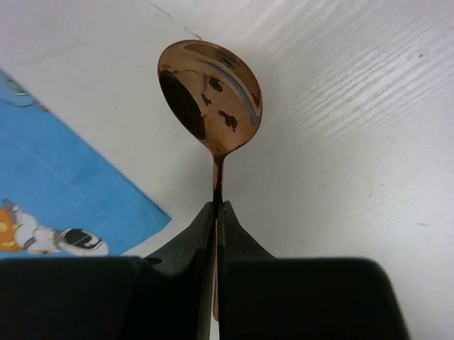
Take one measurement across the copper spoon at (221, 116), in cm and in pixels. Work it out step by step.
True span ≈ 3.4 cm
Opposite edges: (189, 130), (261, 99)
Span in pixels = √((261 − 189)² + (130 − 99)²) = 78 px
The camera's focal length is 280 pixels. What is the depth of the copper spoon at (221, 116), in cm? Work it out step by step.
Distance from the camera = focal length × true span / span in pixels = 280 × 3.4 / 78 = 12.2 cm
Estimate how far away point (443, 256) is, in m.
0.184
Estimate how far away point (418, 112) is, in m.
0.135
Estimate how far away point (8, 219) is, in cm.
18.8
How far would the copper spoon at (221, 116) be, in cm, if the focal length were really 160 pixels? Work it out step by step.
Distance from the camera = focal length × true span / span in pixels = 160 × 3.4 / 78 = 7.0 cm
